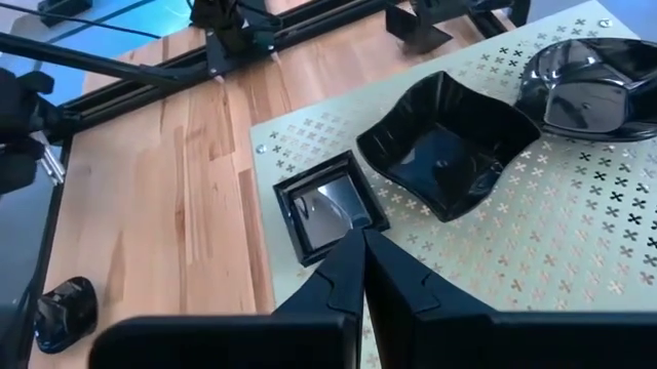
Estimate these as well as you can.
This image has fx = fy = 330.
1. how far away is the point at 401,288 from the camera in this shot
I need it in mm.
66 mm
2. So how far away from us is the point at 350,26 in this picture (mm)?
574 mm
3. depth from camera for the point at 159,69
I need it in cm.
57.8 cm
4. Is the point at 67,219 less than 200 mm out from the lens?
no
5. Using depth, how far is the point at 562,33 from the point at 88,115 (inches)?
28.8 in
